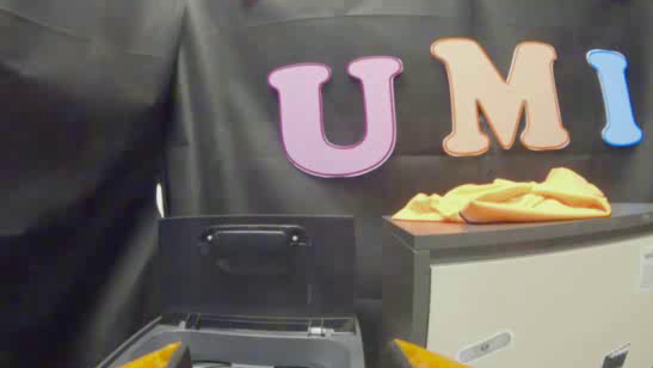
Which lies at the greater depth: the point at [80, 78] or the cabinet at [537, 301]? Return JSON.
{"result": "point at [80, 78]"}
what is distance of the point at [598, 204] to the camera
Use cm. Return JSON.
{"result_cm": 30.7}
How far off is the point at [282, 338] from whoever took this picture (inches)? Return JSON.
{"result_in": 17.7}
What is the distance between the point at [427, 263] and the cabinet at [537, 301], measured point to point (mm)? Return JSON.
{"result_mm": 111}
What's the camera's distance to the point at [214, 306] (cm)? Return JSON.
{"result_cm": 57.0}
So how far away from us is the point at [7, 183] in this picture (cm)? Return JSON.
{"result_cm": 41.1}
